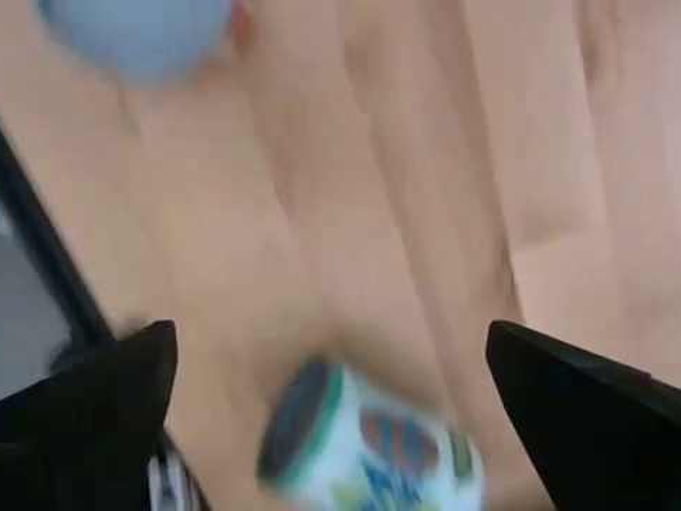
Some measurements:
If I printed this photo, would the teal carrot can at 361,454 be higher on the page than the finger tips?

No.

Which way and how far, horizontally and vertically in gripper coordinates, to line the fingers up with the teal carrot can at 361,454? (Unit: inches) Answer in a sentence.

The in-plane displacement from the gripper axis to the teal carrot can at 361,454 amounts to 0.7 in right and 3.9 in down.

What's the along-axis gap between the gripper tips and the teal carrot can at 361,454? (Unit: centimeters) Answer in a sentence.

The fingertips would draw even with the teal carrot can at 361,454 after a forward move of 6.6 cm.

